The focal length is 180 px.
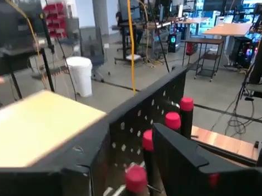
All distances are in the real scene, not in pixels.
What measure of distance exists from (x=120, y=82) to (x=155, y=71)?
92.3 centimetres

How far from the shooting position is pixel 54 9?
13.220 feet

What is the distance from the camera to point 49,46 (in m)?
2.42

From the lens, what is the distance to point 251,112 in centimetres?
262.7

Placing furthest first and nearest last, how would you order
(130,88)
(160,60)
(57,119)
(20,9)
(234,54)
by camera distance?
1. (160,60)
2. (234,54)
3. (130,88)
4. (20,9)
5. (57,119)

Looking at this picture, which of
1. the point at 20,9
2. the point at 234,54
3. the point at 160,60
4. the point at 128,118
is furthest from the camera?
the point at 160,60

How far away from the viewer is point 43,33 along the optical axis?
2.37 m

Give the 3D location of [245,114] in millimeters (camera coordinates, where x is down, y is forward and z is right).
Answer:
(228, 2598, 1582)

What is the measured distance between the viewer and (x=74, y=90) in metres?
3.06

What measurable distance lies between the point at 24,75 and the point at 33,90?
844mm

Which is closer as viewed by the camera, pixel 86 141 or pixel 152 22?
pixel 86 141

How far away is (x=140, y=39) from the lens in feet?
16.78

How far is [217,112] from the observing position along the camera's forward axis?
2654 millimetres

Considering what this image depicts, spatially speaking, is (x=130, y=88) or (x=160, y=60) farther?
(x=160, y=60)

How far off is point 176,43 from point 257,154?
5093mm

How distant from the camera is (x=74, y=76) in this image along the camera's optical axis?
2972 mm

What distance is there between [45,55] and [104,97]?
3.793 ft

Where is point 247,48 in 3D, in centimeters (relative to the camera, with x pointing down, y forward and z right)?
(-100.8, 382.2, 236.1)

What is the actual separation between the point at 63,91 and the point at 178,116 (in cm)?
321.8

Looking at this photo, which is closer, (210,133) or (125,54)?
(210,133)

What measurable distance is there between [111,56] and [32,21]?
298.3 cm

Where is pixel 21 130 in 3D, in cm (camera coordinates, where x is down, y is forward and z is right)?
(19.3, 99.5, -63.7)

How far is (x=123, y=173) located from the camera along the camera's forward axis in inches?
6.71
